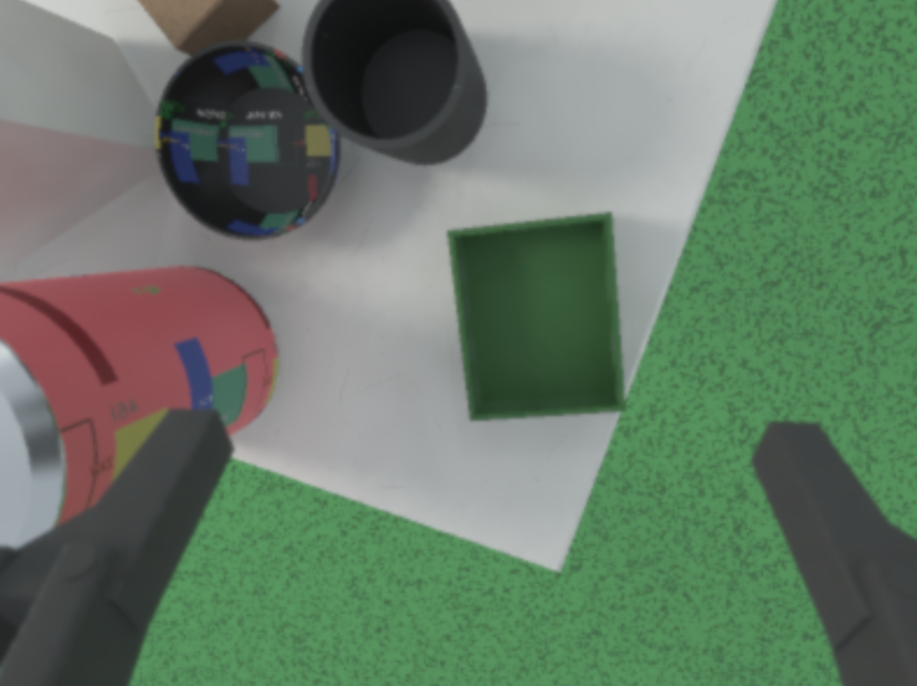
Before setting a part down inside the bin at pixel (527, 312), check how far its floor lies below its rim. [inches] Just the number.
0.7
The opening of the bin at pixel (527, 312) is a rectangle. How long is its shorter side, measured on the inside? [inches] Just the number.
2.1
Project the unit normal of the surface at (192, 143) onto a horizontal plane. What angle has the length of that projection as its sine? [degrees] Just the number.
63
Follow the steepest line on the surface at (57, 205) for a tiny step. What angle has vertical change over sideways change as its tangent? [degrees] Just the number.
90
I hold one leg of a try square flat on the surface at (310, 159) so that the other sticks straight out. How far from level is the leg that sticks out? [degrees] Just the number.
90
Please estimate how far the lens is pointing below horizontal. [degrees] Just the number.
74
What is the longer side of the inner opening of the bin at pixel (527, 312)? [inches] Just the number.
2.6
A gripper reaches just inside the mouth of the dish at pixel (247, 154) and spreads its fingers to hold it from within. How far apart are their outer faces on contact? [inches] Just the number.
2.5
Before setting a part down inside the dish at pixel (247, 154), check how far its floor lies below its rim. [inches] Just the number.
0.8
